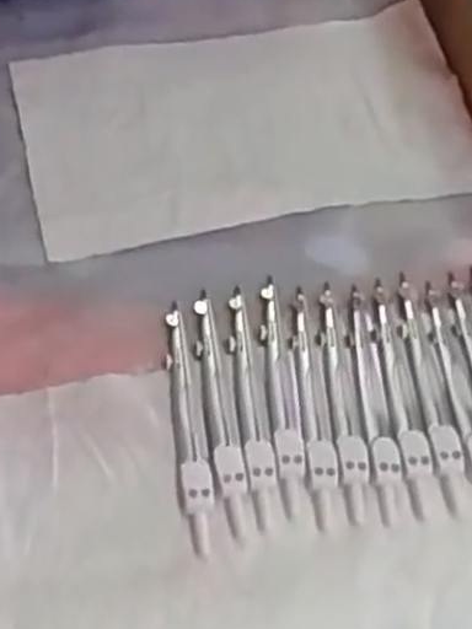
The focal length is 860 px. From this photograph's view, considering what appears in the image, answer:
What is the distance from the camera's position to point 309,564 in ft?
1.35

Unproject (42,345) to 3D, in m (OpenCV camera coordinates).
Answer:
(-0.101, 0.016, 0.444)

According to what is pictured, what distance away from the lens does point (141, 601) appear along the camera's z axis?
387 mm

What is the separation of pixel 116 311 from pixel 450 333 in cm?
18.1

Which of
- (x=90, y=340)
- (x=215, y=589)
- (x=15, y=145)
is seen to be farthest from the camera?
(x=15, y=145)

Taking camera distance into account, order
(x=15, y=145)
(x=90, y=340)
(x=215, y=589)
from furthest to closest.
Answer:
(x=15, y=145), (x=90, y=340), (x=215, y=589)

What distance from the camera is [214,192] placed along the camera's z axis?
1.636 ft

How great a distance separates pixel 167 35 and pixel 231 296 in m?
0.20

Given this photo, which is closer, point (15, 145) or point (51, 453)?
point (51, 453)

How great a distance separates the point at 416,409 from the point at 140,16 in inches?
12.30

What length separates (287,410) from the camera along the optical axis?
1.465 feet

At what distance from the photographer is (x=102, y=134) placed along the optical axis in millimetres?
511

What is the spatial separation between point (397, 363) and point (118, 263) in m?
0.16

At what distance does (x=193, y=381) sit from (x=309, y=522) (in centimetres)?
9.0

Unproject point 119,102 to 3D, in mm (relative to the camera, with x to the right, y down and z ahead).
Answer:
(-73, -132, 523)

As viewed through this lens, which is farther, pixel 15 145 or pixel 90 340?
pixel 15 145

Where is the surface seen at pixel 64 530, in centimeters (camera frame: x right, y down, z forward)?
(-7.9, 9.8, 39.7)

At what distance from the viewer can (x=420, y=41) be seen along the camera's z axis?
57.7 centimetres

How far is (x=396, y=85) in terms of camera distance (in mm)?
566

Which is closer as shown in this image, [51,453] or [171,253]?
[51,453]

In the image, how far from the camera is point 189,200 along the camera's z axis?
1.624 feet

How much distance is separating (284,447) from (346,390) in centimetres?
4.8

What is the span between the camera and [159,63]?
54.3cm
